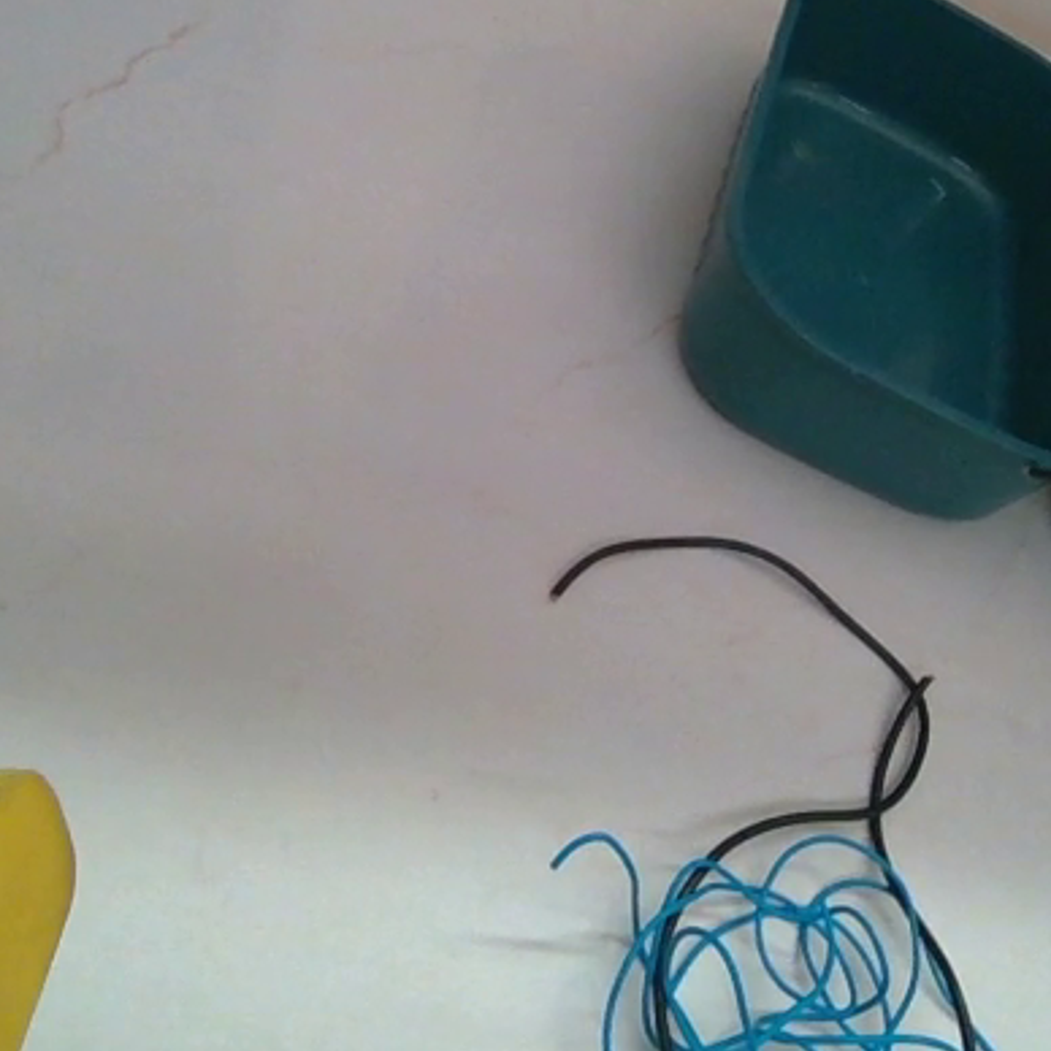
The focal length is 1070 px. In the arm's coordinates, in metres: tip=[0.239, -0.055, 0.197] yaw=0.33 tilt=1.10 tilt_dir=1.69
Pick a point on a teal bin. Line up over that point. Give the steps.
Teal bin: at (914, 307)
Going straight down, the gripper lands at: (285, 1030)
Error right in the picture: about 0.220 m
Error up in the picture: about 0.275 m
Picture right, in the arm's axes = (cos(yaw), sin(yaw)) = (cos(0.33), sin(0.33)) = (0.946, 0.324)
Picture up, in the arm's axes = (-sin(yaw), cos(yaw)) = (-0.324, 0.946)
Move = error right * picture right + error up * picture up = 0.220 * (0.946, 0.324) + 0.275 * (-0.324, 0.946) = (0.119, 0.331) m
Target = tip + move = (0.239, -0.055) + (0.119, 0.331) = (0.358, 0.276) m
Length of the move = sqrt(0.119^2 + 0.331^2) = 0.352 m
Lined up before moving (within 0.02 m)? 0.352 >= 0.02, so no
